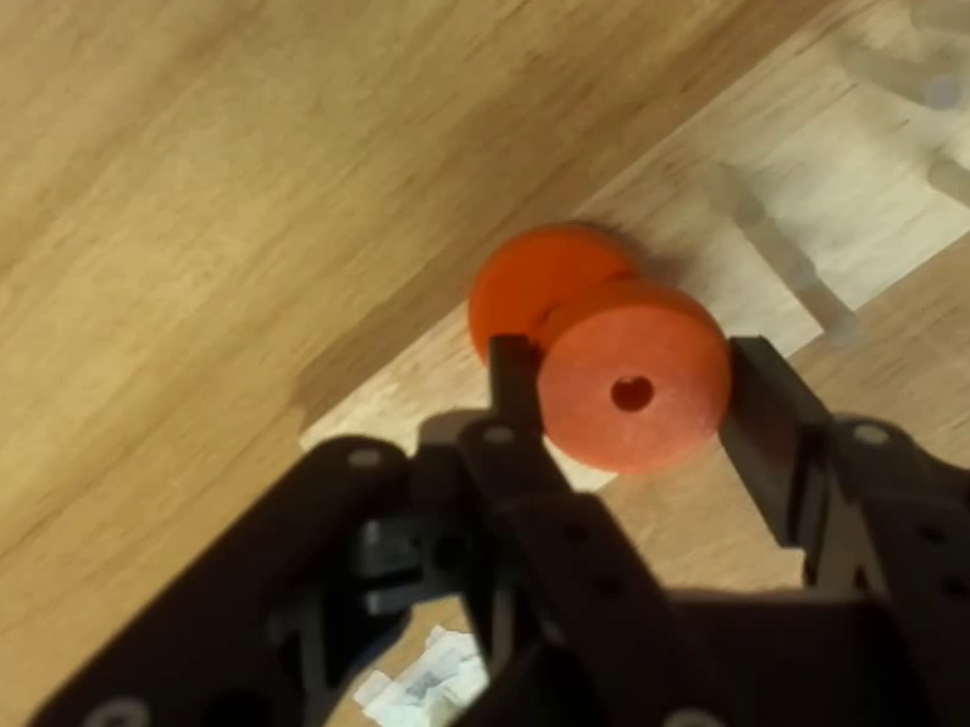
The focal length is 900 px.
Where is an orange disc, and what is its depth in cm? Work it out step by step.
Pixel: (633, 375)
Edges: (634, 279), (634, 471)
Size in pixels = 471 - 279 = 192 px
Real size ≈ 3.5 cm
Distance from the camera = focal length × real size / size in pixels = 900 × 3.5 / 192 = 16.4 cm
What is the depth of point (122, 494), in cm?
22.3
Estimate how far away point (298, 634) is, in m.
0.095
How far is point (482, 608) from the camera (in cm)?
12.0
